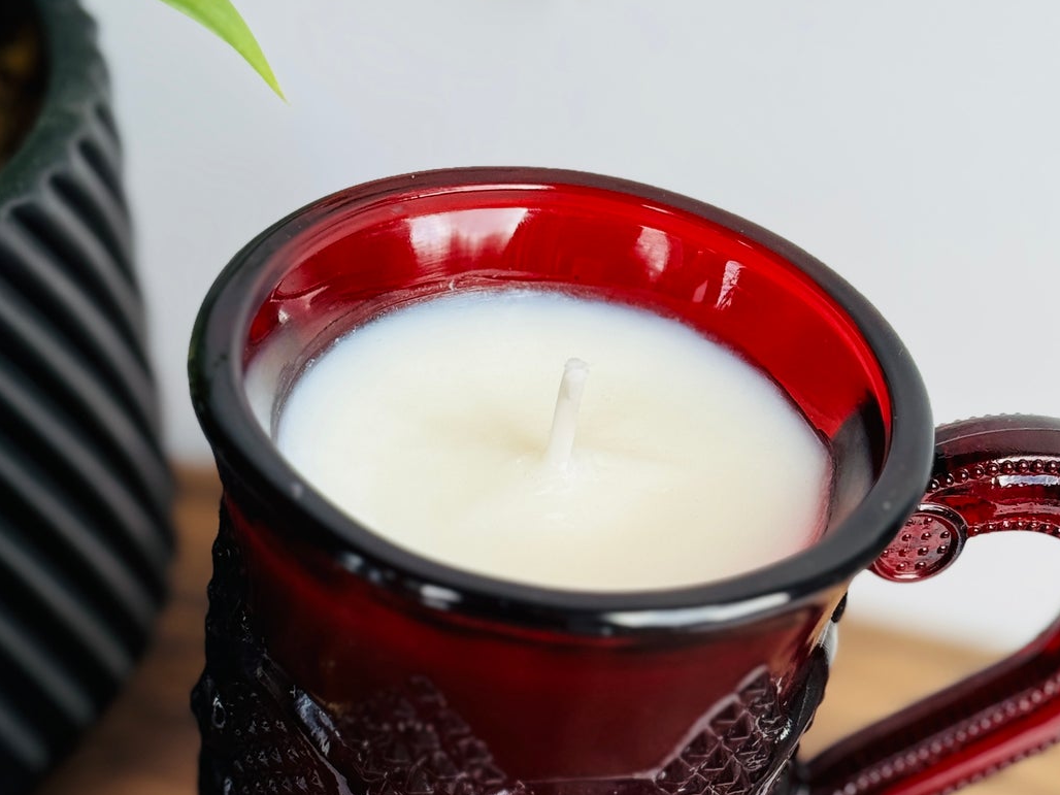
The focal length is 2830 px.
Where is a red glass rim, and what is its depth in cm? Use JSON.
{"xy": [571, 265], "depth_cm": 34.7}
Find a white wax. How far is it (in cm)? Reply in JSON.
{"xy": [543, 473], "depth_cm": 32.1}
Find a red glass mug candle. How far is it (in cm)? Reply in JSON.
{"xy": [563, 752], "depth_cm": 30.9}
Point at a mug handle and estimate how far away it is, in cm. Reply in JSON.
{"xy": [1017, 684], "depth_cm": 35.8}
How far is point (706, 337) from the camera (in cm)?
34.6
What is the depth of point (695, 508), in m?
0.324
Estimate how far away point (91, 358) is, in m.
0.399
